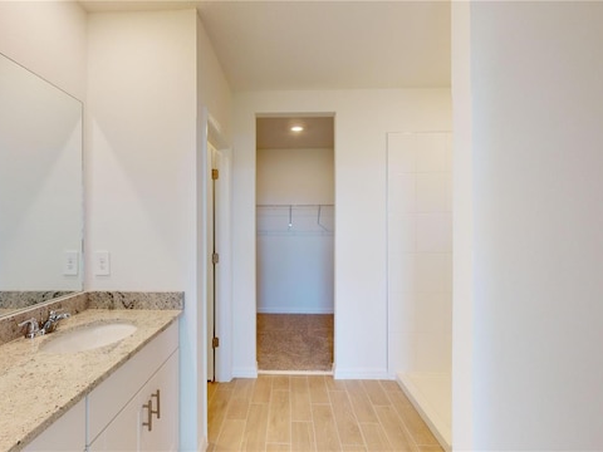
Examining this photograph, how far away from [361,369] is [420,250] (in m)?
1.17

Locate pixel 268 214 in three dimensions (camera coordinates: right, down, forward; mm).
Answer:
(-557, -191, 4920)

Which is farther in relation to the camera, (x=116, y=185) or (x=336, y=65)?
(x=336, y=65)

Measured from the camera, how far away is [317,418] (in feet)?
7.05

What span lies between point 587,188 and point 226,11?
6.01ft

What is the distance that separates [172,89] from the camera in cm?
161

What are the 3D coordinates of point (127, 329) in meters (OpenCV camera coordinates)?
(-0.85, 0.51, 1.44)

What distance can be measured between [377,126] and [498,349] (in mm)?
2074

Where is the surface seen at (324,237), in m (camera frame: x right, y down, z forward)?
(0.35, 0.19, 5.01)

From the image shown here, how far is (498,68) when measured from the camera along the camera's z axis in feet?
3.94

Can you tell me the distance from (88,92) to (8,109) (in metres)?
0.46

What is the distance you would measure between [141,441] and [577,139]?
6.60 feet

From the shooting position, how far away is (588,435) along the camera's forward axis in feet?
3.95

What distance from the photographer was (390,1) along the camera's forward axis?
5.51 ft

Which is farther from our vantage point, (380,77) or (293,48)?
(380,77)

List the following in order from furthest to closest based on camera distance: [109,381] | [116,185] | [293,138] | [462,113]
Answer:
[293,138] → [116,185] → [462,113] → [109,381]

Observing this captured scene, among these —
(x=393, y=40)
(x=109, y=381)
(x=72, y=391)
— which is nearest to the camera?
(x=72, y=391)

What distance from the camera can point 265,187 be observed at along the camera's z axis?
4824 millimetres

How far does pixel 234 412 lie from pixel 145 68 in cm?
229

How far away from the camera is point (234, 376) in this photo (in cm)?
268

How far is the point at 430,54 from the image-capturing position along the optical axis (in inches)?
88.5

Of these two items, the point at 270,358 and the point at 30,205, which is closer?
the point at 30,205

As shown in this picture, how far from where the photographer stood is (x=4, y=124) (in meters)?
1.20
